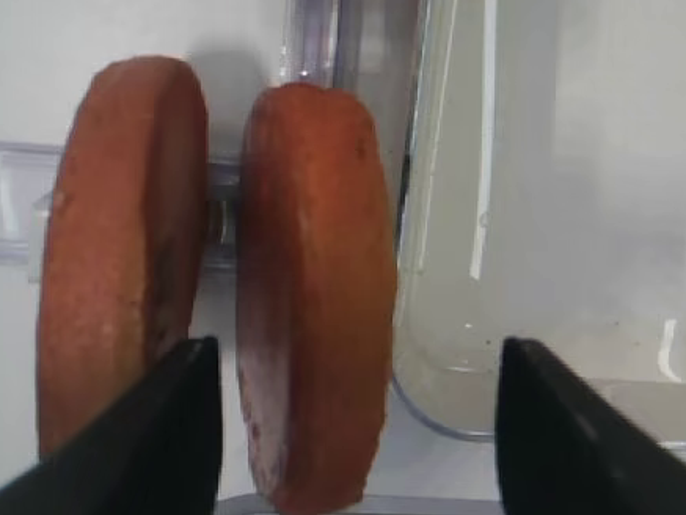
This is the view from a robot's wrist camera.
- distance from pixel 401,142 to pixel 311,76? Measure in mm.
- 32 millimetres
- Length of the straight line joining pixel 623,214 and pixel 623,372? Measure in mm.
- 52 millimetres
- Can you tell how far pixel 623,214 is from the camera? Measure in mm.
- 233 millimetres
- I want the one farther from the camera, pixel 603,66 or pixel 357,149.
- pixel 603,66
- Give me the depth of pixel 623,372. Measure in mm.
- 249 millimetres
